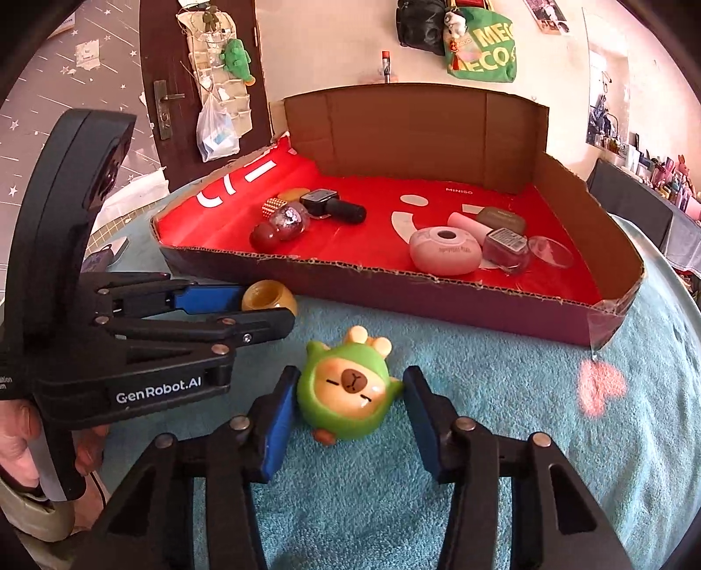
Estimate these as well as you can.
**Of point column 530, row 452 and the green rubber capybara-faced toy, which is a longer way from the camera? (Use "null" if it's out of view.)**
The green rubber capybara-faced toy

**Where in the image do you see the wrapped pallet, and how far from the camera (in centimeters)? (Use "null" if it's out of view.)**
null

